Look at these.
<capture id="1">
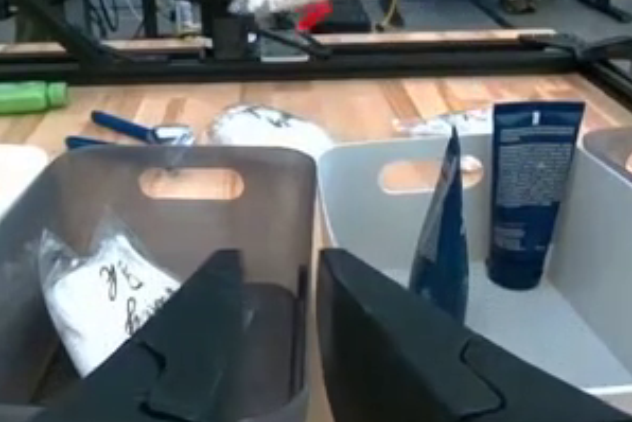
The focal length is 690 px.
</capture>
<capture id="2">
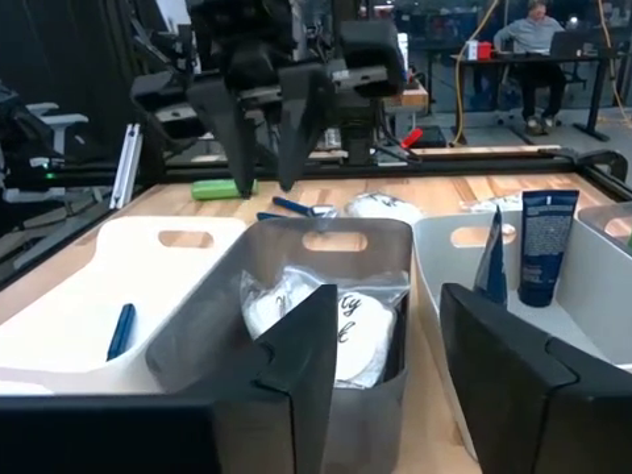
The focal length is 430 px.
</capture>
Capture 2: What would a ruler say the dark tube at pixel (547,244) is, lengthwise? about 101 millimeters
